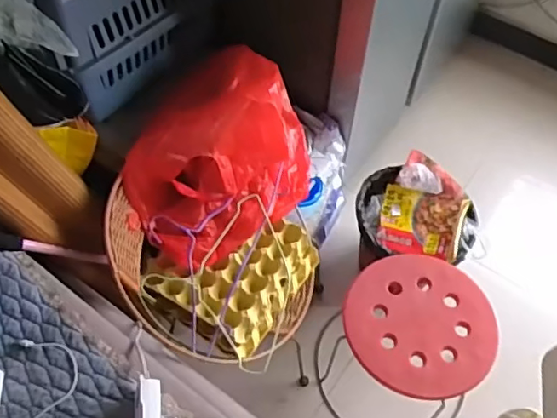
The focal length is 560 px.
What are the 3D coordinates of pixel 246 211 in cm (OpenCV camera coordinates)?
(-6.8, 0.5, 121.0)

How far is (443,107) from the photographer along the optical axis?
1990 millimetres

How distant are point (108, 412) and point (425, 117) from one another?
1.49m

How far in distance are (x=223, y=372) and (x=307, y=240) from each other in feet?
1.28

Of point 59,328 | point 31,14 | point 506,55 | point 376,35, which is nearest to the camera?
point 59,328

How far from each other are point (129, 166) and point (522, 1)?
175.8cm

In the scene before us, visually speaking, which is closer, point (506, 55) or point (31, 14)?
point (31, 14)

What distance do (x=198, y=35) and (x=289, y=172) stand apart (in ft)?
1.27

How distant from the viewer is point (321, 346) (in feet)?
4.83

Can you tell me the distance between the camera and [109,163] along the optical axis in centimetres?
121.3

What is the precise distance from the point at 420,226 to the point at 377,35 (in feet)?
2.46

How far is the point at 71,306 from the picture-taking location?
3.046 ft

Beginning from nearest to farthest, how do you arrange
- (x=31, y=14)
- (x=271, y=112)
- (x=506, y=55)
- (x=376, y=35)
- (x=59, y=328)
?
(x=59, y=328), (x=31, y=14), (x=271, y=112), (x=376, y=35), (x=506, y=55)

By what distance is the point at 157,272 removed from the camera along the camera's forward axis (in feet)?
3.85

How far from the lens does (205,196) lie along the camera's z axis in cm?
117.4

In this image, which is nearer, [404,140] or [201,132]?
[201,132]

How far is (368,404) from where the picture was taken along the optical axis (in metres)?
1.43

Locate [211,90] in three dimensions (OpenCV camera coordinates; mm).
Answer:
(-128, -227, 1075)

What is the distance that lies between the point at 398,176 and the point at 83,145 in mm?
779

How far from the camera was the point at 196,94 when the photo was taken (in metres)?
1.06

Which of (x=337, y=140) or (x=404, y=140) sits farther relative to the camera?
(x=404, y=140)

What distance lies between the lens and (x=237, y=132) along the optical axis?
111.5 cm

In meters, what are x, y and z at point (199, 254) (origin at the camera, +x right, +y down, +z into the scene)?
(-0.163, 0.093, 1.165)
